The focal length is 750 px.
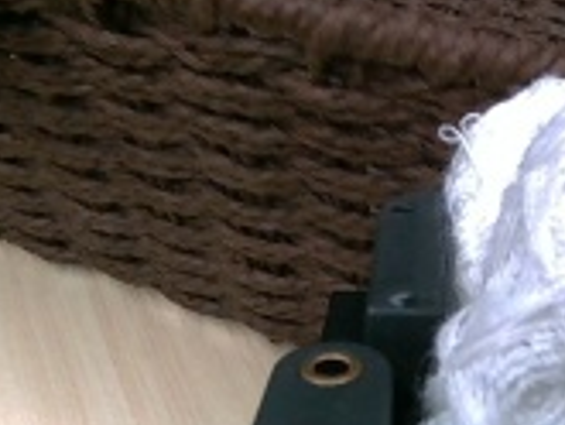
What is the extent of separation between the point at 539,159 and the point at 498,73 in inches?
1.63

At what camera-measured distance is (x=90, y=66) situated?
0.16 metres

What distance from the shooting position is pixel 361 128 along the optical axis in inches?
5.34

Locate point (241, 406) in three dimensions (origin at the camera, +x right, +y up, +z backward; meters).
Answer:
(-0.010, -0.054, -0.213)

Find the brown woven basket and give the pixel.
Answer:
(416, 5)

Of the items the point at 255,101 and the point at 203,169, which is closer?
the point at 255,101

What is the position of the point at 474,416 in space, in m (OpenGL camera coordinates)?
(0.016, -0.017, -0.062)

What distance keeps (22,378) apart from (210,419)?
57mm

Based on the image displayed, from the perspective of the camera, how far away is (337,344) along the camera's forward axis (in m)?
0.08

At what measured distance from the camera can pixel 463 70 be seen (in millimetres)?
112

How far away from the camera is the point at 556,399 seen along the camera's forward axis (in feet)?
0.20

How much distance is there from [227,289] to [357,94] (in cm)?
9.0

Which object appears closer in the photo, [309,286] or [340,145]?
[340,145]

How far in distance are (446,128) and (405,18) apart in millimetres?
19

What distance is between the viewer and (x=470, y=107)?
0.351ft

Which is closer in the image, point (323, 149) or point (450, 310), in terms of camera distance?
point (450, 310)

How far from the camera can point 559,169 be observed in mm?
66

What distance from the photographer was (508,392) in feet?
0.20
